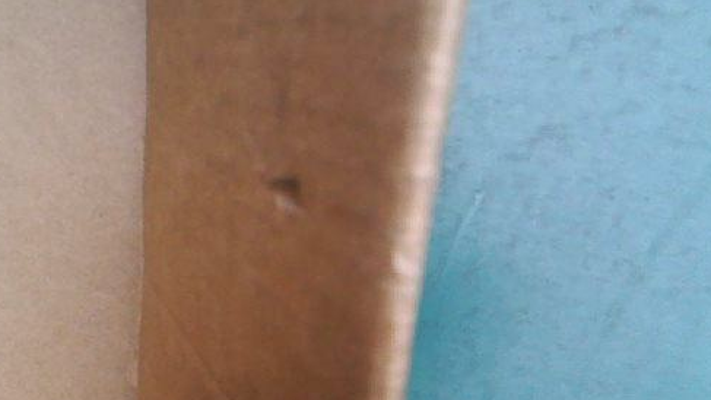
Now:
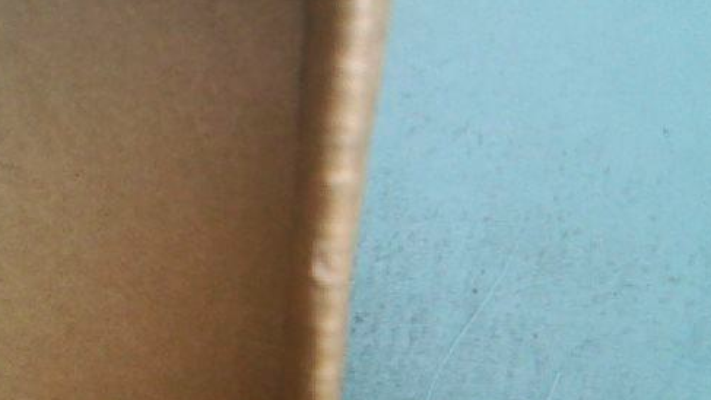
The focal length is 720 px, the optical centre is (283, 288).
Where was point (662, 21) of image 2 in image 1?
out of view
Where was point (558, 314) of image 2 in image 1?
[486, 76]
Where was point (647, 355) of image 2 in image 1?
[653, 152]
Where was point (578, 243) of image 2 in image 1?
out of view
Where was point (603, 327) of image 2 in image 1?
[574, 100]
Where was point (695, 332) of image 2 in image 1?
out of view
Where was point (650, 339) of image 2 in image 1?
[665, 120]
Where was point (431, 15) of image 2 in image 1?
out of view
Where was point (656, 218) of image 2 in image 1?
out of view
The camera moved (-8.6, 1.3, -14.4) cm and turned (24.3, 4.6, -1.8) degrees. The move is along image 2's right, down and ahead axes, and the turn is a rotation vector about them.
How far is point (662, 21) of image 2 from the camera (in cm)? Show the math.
Same point in image 1: out of view, so can't triangulate
Depth ≈ 33.4 cm
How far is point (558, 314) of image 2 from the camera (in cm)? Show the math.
Same point in image 1: (486, 76)
Lens distortion: small
Without the rotation = (486, 76) rotated by (-24.3, -4.6, 1.8) degrees = (421, 394)
Disparity in x = 421 - 558 = -137 px
Pixels from centre = 421 - 283 = 138 px
Depth = (focal length × move right - pixels from centre × move ahead) / disparity = (720 × (-8.6) - 138 × (-14.4)) / (-137) = (-6192 - (-1987.2)) / (-137) = -4204.8 / (-137) = 30.7 cm
